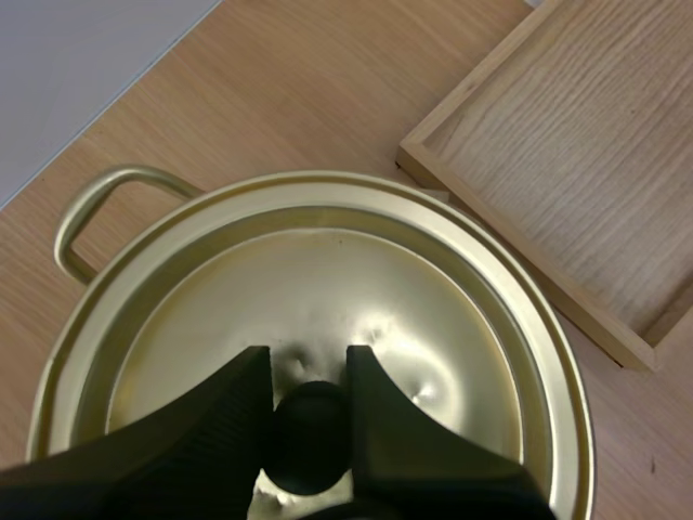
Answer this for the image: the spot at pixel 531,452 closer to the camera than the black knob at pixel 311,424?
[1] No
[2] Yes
[1] No
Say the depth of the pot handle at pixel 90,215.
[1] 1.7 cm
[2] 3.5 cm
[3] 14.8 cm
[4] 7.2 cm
[3] 14.8 cm
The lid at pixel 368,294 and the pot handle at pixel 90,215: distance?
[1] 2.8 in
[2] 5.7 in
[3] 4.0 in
[3] 4.0 in
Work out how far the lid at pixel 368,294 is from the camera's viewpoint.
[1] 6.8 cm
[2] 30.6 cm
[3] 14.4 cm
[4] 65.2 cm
[3] 14.4 cm
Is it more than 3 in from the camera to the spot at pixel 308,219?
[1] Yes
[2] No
[1] Yes
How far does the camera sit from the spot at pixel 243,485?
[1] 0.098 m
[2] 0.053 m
[1] 0.098 m
